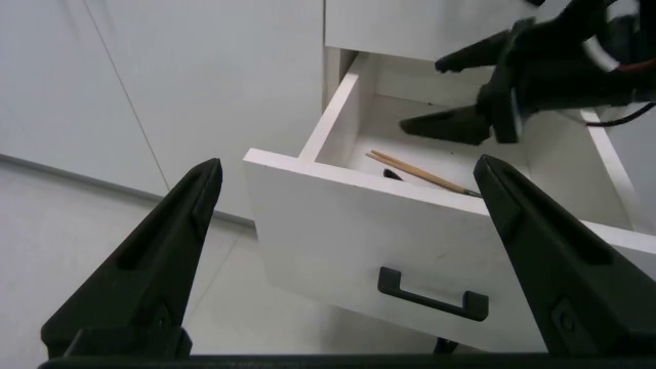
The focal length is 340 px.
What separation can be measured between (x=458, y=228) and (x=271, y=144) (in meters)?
0.396

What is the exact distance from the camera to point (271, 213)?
33.1 centimetres

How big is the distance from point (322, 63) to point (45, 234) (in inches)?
33.09

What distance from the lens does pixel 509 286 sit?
30.0cm

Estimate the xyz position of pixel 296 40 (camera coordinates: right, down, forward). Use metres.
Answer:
(-0.042, -0.203, 0.456)

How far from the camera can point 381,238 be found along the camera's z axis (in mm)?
308

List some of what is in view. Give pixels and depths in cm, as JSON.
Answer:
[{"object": "chopsticks", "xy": [420, 171], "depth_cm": 52.8}]

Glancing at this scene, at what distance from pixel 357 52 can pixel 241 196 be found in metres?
0.376

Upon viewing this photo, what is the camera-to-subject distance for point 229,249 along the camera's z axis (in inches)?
31.85

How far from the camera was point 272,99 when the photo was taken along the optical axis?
0.530 meters

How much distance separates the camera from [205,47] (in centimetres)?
50.2

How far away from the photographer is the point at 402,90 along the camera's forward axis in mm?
649

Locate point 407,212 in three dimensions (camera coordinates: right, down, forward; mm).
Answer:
(66, 19, 276)

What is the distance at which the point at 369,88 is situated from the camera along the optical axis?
0.581 metres

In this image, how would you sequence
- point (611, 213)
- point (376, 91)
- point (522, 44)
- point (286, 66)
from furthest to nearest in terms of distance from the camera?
point (376, 91)
point (286, 66)
point (611, 213)
point (522, 44)

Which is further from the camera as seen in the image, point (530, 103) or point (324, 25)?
point (324, 25)

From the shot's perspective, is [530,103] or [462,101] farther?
[462,101]

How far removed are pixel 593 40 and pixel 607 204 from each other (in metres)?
0.202
